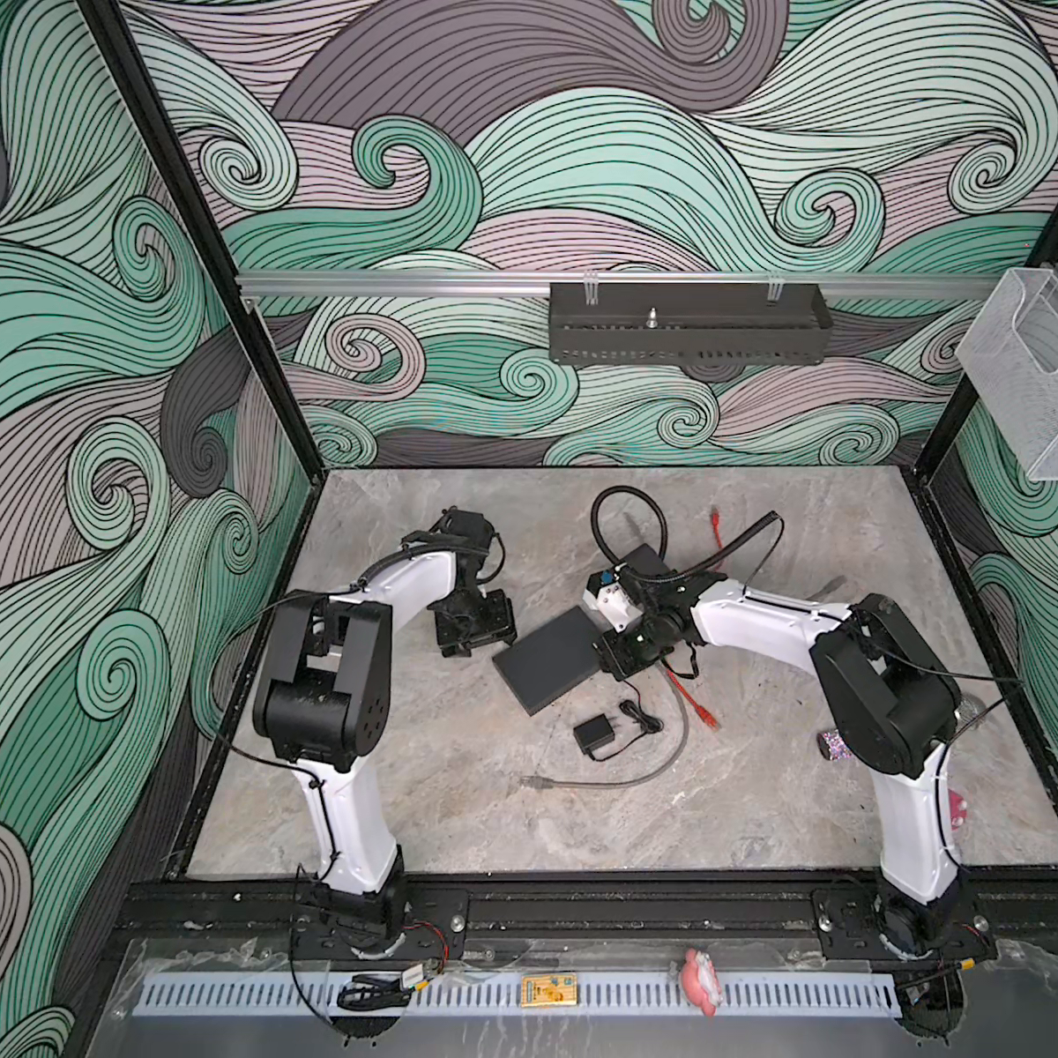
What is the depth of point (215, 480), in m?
0.96
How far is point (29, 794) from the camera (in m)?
0.64
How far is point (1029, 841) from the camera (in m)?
0.81
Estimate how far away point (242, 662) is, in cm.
102.9
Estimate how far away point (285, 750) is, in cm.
53.0
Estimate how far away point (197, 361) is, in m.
0.93
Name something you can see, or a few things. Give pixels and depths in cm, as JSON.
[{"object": "white slotted cable duct", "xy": [160, 994], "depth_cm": 70.8}, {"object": "pink toy on duct", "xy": [702, 981], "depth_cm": 66.9}, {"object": "black base rail", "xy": [446, 918], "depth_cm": 74.7}]
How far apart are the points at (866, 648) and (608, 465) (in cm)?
76.5
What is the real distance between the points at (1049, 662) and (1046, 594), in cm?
10.1
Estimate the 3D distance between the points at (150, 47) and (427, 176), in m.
0.34
